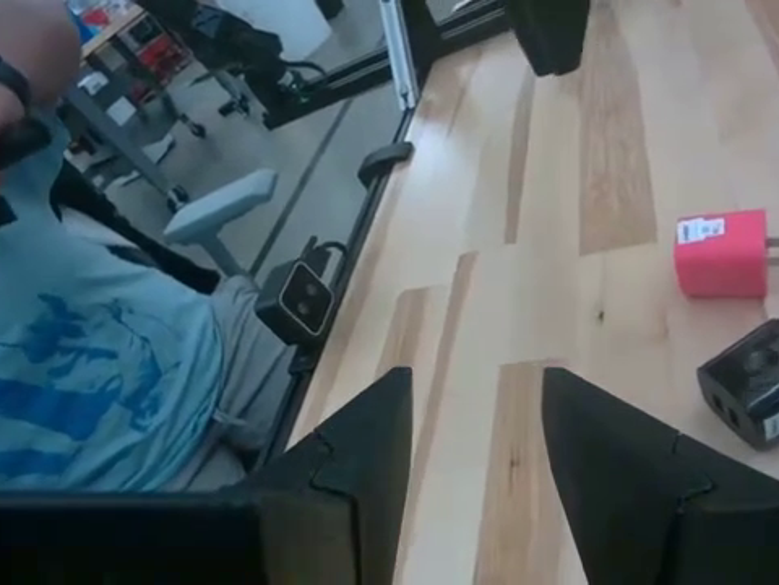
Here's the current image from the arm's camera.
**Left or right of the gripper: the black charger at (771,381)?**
right

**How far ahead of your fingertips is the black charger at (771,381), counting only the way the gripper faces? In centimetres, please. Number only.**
7.7

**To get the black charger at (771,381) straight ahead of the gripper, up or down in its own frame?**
down

